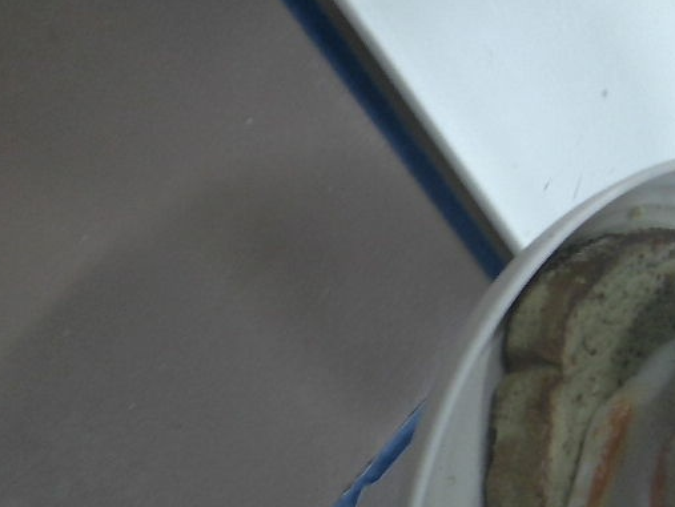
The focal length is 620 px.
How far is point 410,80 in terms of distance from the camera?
224mm

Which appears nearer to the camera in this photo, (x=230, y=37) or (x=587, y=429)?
(x=587, y=429)

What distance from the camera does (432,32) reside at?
8.95 inches

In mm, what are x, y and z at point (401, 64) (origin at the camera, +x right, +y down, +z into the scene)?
(23, -68, 222)

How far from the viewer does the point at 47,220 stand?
0.625 ft

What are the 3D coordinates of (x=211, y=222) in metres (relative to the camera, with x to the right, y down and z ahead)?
(-0.043, -0.010, 0.211)

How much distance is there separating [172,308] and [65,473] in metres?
0.065

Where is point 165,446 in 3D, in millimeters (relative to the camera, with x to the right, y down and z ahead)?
(-61, 68, 221)

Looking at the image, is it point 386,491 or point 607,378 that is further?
point 386,491

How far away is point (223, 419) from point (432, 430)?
104mm

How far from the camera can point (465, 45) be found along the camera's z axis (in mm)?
234

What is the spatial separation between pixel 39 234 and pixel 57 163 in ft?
0.074

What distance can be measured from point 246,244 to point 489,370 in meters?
0.098

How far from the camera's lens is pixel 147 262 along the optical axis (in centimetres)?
20.5

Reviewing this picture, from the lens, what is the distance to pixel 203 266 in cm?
21.3

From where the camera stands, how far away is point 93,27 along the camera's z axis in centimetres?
18.4

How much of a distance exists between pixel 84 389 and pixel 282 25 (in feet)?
0.449

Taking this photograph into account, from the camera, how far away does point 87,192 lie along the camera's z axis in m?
0.193

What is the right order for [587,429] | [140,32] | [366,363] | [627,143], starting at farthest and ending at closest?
[627,143] > [366,363] > [140,32] > [587,429]

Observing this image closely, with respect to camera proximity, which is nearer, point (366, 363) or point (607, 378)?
point (607, 378)

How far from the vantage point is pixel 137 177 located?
19.8cm

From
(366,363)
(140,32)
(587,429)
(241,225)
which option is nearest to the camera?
(587,429)
